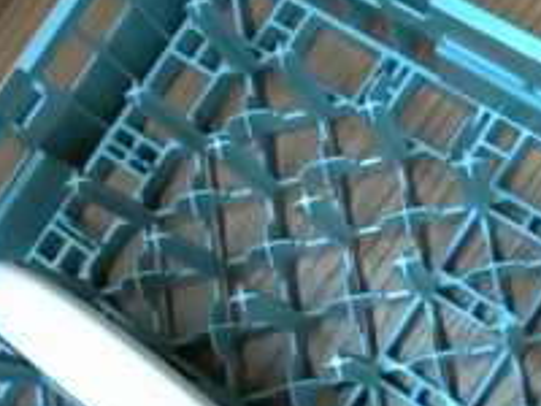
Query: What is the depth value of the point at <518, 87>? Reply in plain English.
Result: That's 40.8 centimetres.
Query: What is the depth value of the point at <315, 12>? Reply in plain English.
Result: That's 50.9 centimetres.
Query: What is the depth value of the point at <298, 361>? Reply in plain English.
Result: That's 47.1 centimetres.
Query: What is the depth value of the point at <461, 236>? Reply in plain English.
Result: That's 45.8 centimetres.
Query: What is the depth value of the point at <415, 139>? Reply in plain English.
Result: That's 48.3 centimetres.
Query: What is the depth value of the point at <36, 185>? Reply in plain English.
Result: That's 50.9 centimetres.
